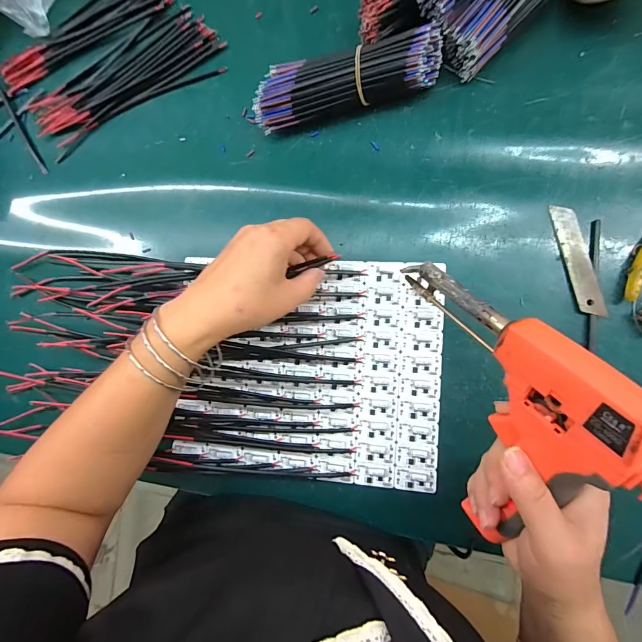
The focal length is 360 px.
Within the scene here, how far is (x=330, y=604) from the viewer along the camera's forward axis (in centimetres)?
18.0

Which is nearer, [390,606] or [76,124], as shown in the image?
[390,606]

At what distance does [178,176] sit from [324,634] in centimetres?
37.5

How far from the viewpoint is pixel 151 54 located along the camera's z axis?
36.6 centimetres

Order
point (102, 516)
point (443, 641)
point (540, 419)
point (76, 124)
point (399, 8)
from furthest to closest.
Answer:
point (76, 124) > point (399, 8) > point (102, 516) > point (540, 419) > point (443, 641)

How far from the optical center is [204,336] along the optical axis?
0.807 feet

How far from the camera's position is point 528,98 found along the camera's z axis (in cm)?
31.0

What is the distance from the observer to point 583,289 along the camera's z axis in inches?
11.61

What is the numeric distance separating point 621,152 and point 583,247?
0.083m

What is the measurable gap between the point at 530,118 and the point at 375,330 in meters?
0.223

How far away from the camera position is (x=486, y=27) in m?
0.284

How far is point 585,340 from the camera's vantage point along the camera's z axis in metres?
0.298

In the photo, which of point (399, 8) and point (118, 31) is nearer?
point (399, 8)

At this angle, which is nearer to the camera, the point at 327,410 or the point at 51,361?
the point at 327,410

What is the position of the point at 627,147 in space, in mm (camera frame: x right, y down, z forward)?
(248, -140, 294)

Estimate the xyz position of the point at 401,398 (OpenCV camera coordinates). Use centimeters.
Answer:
(7.1, 6.8, 32.0)

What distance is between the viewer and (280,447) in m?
0.335

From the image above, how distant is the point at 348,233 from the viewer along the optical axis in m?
0.332

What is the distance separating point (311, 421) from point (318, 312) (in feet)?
0.326

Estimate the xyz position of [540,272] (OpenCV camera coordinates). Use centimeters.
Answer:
(18.4, -4.0, 30.5)

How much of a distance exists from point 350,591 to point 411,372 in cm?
17.3

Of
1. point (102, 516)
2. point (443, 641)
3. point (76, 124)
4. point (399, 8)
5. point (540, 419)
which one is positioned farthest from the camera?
point (76, 124)

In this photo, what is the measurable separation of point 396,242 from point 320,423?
0.177 metres
